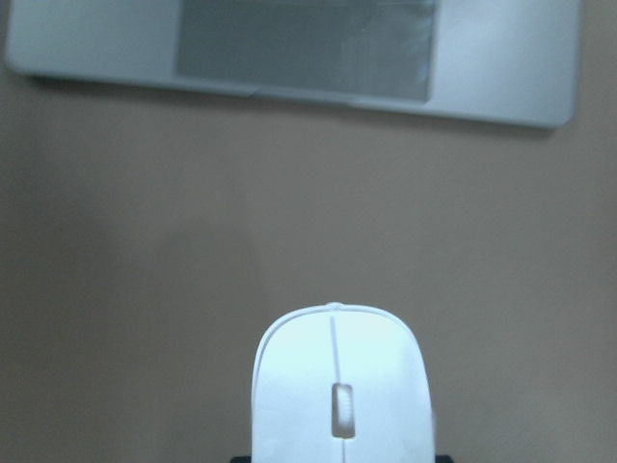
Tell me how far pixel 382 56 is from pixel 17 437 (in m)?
0.30

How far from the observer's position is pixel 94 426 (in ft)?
0.80

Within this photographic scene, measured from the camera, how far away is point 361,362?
0.469ft

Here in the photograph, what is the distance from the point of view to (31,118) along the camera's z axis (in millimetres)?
251

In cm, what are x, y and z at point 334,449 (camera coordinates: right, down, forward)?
(0.8, 6.6, 13.7)

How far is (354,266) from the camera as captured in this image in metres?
0.26

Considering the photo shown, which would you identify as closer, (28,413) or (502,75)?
(28,413)

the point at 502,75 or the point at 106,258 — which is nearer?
the point at 106,258

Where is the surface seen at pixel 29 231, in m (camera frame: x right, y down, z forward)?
(-0.154, -0.001, 0.247)

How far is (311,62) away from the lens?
0.865 ft

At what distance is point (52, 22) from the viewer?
253 millimetres

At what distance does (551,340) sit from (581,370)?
1.03 inches

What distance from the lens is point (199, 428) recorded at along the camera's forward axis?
247 millimetres

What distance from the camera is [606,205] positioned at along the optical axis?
0.913ft

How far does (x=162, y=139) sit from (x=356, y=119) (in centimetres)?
11.3

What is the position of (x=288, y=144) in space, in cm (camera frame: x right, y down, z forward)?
(-1.2, -5.2, 26.2)

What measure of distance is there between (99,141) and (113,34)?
0.207ft

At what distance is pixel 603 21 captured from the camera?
287mm

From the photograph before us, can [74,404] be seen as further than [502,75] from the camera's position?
No

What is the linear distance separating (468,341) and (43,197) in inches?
10.07

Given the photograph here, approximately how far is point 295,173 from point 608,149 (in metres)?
0.20
